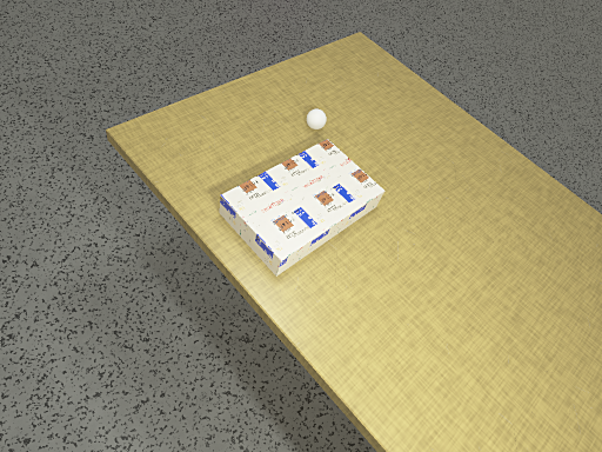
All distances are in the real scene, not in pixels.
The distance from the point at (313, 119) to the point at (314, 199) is 21.6 cm.
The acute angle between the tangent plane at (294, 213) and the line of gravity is 90 deg.
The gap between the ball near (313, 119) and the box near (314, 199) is 6.3 cm.
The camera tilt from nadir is 37 deg.
